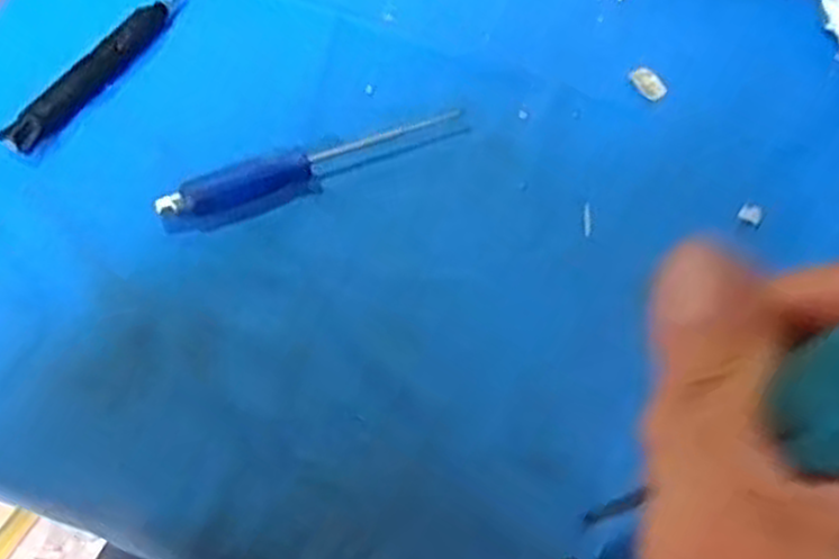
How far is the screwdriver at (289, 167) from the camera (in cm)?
52.8
